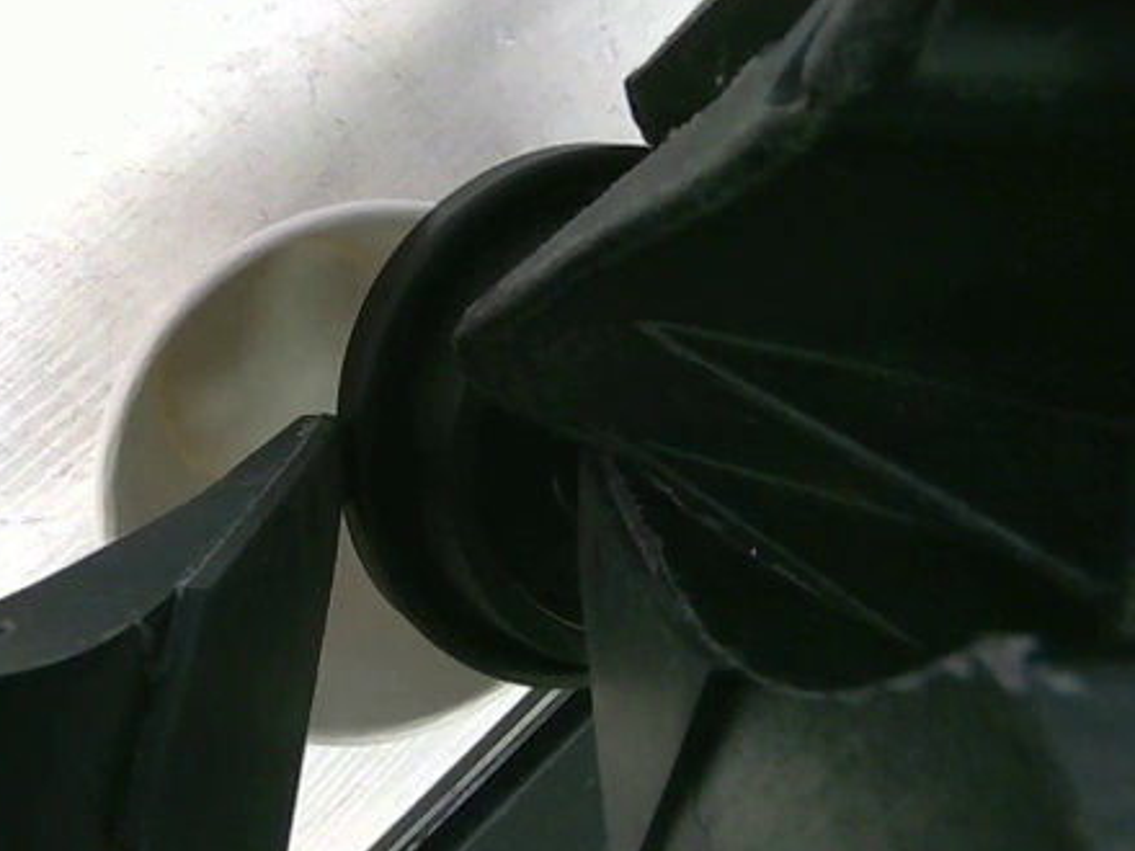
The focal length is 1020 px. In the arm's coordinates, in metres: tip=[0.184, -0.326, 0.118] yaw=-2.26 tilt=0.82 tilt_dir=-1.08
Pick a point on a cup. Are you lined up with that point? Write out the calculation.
Cup: at (241, 359)
Going straight down, the gripper lands at: (455, 448)
Gap right in the picture ≈ -0.019 m
Gap up in the picture ≈ -0.001 m
Picture right, in the arm's axes = (cos(yaw), sin(yaw)) = (cos(-2.26), sin(-2.26)) = (-0.636, -0.772)
Picture up, in the arm's axes = (-sin(yaw), cos(yaw)) = (0.772, -0.636)
Move = gap right × picture right + gap up × picture up = -0.019 × (-0.636, -0.772) + (-0.001) × (0.772, -0.636) = (0.011, 0.015) m
Goal = tip + move = (0.184, -0.326) + (0.011, 0.015) = (0.195, -0.311) m
Distance to move = √(0.011² + 0.015²) = 0.019 m
Lined up (within 0.02 m)? 0.019 < 0.02, so yes
